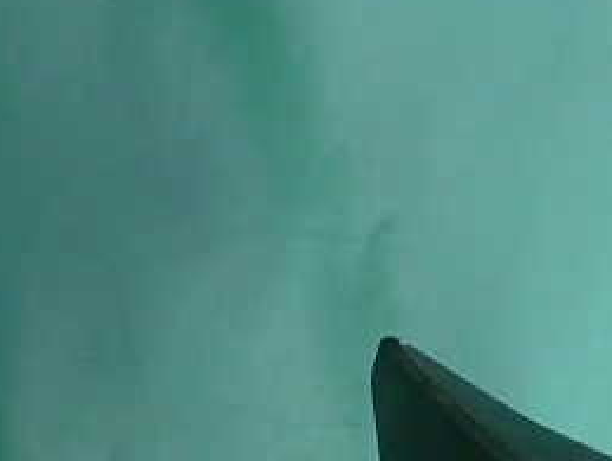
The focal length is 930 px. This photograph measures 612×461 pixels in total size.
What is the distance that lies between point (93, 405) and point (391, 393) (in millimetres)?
72

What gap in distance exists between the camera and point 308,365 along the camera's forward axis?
8.06 inches

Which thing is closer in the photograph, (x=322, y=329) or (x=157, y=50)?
(x=157, y=50)

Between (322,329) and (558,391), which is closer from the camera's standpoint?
(322,329)

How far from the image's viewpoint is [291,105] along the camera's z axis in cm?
18.7

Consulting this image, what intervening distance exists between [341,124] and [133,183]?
45 mm

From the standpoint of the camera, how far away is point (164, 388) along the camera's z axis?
192 millimetres

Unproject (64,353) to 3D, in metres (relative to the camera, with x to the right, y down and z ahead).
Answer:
(-0.048, 0.025, 0.180)

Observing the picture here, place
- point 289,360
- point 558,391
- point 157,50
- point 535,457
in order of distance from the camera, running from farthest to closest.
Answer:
point 558,391, point 289,360, point 157,50, point 535,457

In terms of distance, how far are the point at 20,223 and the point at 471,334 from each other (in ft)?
0.351

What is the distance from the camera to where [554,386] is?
0.235m

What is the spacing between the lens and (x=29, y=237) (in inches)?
6.76

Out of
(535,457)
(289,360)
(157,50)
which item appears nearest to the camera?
(535,457)

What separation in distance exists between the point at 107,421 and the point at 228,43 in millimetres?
80

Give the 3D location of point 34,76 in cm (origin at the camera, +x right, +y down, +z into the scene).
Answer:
(-5.0, -2.8, 16.5)

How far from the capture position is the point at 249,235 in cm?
19.1

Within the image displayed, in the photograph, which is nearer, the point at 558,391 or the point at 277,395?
the point at 277,395

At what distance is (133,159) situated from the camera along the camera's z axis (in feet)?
0.579

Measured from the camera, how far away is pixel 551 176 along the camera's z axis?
21.8cm

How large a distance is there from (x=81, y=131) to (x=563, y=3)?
10.6cm

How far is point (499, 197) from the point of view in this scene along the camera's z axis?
0.701 feet

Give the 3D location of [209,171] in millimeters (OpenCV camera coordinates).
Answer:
(-20, -12, 184)

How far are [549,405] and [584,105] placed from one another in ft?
0.237
